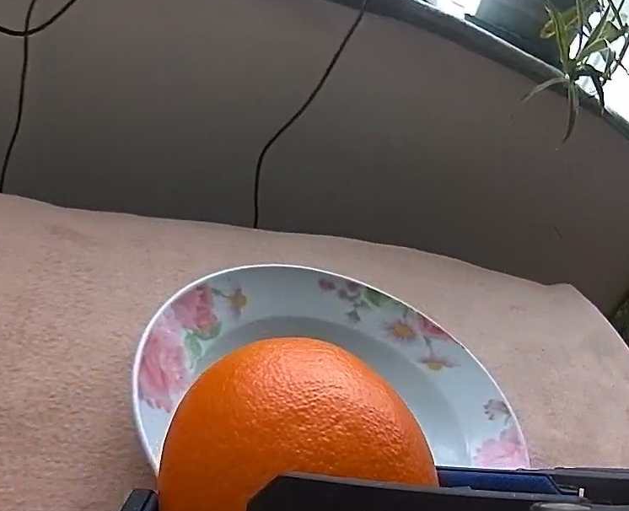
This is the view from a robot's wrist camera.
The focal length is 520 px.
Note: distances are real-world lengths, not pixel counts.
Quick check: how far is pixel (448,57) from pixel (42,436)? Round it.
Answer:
About 47 cm
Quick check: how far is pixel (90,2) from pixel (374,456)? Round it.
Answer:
About 41 cm
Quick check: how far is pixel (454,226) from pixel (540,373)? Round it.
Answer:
About 28 cm
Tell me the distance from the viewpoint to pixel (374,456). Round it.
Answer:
About 9 cm
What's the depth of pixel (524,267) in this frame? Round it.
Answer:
About 68 cm
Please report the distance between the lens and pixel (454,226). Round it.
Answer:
About 60 cm
